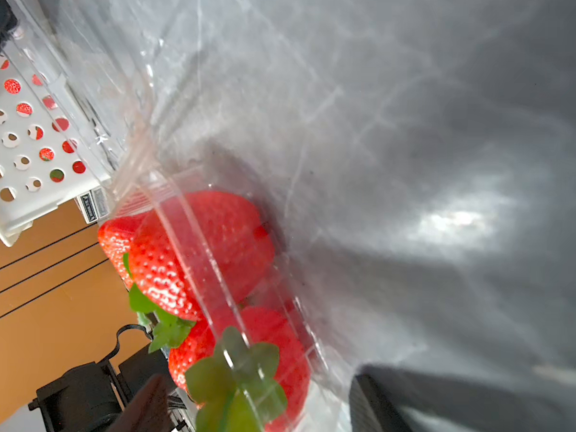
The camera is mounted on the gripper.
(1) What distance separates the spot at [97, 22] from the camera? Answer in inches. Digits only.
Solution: 5.4
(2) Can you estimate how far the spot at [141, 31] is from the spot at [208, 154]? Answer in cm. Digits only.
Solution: 4.8
